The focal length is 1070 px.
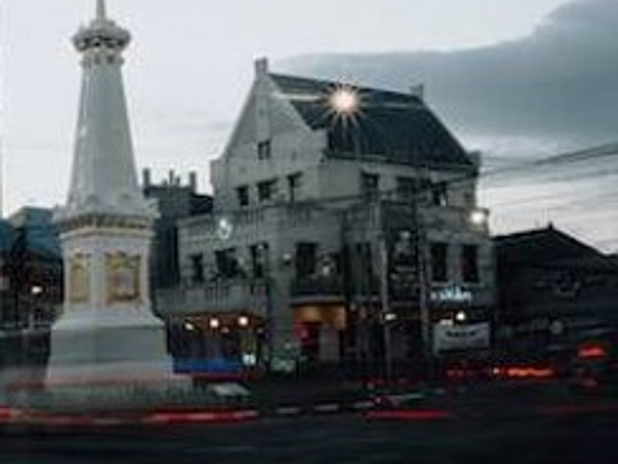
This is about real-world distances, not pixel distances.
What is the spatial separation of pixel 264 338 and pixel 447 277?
10.4 metres

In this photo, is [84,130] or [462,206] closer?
[84,130]

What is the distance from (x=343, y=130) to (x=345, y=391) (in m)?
22.5

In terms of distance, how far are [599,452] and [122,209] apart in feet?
64.5

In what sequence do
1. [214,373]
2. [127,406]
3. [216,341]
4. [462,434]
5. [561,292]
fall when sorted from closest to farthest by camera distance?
1. [462,434]
2. [127,406]
3. [214,373]
4. [216,341]
5. [561,292]

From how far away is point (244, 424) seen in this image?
25.0 m

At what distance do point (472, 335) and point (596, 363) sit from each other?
15427mm

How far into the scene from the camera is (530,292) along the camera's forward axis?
64706 mm

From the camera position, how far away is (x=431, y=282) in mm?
56407

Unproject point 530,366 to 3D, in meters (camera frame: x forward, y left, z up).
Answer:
(43.19, -8.21, -5.01)

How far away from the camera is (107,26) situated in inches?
1268

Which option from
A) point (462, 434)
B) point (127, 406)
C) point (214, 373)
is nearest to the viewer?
point (462, 434)

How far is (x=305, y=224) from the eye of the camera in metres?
53.8

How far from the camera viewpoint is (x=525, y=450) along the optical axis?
15.2 metres

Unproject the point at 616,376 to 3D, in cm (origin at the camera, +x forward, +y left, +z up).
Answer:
(3623, -947, -445)

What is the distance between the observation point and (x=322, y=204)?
53.4 m

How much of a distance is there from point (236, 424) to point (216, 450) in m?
7.71

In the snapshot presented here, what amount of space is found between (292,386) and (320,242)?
50.0ft

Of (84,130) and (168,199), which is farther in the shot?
(168,199)

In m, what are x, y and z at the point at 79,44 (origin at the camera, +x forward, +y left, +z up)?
(32.24, 7.07, 5.79)

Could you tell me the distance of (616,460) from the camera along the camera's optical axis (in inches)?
522

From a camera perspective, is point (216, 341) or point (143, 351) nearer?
point (143, 351)

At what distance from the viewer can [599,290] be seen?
68207mm
